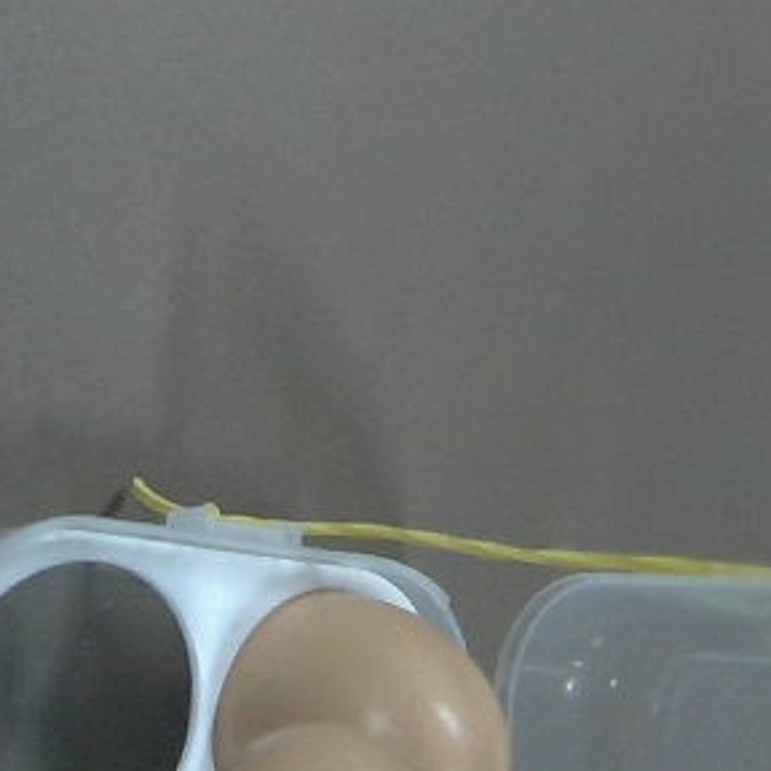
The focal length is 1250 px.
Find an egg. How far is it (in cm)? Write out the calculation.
Pixel: (360, 662)
Edges: (232, 666), (506, 739)
Size in pixels = √((506 - 232)² + (739 - 666)²) = 284 px
Real size ≈ 4.2 cm
Distance from the camera = focal length × real size / size in pixels = 1250 × 4.2 / 284 = 18.5 cm
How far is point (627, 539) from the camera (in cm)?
30.4
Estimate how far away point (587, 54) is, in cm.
33.6
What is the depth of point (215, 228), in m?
0.252
